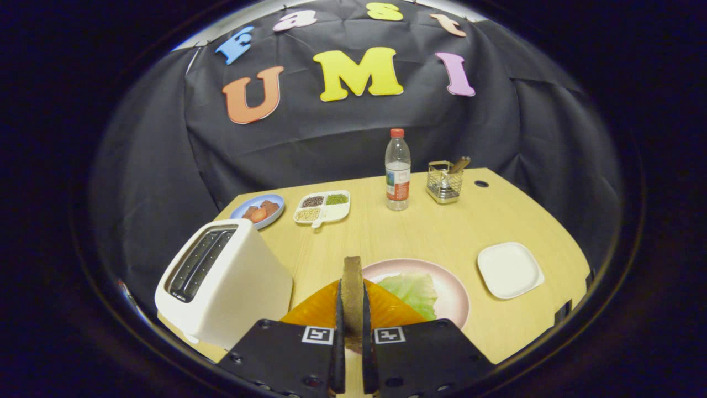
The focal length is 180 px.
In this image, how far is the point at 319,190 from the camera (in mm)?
663

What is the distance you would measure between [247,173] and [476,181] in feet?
3.393

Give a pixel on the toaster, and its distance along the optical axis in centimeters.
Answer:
[221,282], 11.6 centimeters

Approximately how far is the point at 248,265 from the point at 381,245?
0.272 metres

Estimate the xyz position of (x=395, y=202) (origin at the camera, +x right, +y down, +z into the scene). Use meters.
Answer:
(0.097, -0.001, 0.469)

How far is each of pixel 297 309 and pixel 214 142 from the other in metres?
0.961

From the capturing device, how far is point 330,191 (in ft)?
1.961

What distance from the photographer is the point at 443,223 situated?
1.325 feet

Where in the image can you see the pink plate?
(452, 287)

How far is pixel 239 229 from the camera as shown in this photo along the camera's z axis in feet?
0.627

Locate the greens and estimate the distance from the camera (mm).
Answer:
(411, 289), 235 mm

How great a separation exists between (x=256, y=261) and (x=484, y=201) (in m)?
0.601

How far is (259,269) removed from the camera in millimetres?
191

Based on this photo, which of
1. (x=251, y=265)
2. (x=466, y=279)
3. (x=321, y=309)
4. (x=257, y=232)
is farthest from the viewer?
(x=466, y=279)

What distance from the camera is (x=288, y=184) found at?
2.654 feet

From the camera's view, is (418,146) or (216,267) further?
(418,146)

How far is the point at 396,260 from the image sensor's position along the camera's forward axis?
294 mm

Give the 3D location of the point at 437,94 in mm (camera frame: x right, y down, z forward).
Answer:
(359, -571, 604)

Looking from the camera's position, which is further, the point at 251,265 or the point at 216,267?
the point at 251,265

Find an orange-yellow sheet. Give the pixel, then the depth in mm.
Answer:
[386, 309], 91 mm

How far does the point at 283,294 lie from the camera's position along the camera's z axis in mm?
227
